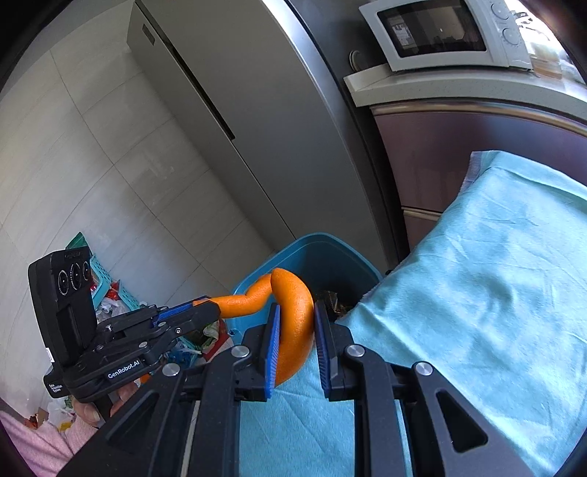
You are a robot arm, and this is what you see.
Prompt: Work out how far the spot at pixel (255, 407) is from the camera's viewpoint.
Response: 14.2 centimetres.

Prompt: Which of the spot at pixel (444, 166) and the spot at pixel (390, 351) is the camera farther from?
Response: The spot at pixel (444, 166).

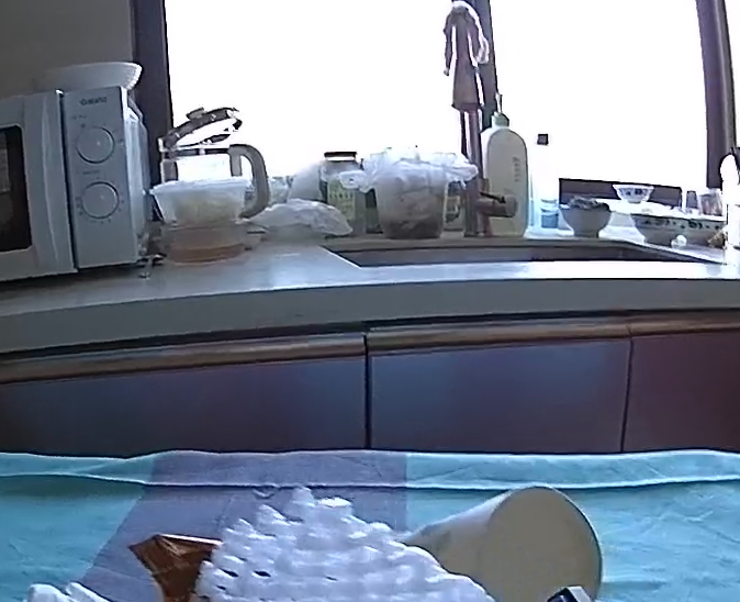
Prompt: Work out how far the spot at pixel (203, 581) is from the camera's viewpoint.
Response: 16.6 centimetres.

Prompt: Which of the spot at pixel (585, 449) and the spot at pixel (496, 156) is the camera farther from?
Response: The spot at pixel (496, 156).

